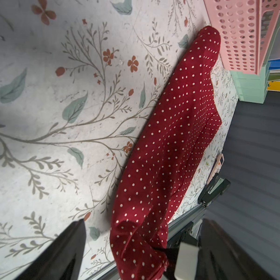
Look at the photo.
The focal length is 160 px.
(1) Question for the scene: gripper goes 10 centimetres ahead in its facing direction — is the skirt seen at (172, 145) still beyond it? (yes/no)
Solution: yes
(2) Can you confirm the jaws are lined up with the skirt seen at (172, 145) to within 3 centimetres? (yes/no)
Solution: no
